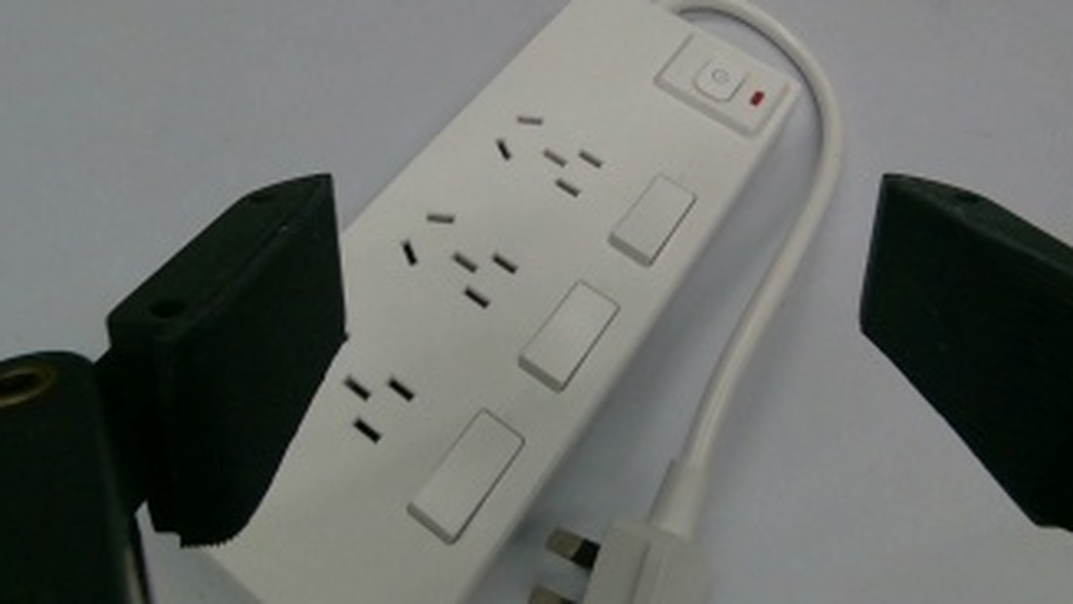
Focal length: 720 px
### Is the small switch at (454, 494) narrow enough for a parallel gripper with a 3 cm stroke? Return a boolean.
True

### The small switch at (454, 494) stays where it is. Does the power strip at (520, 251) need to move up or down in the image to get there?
Down

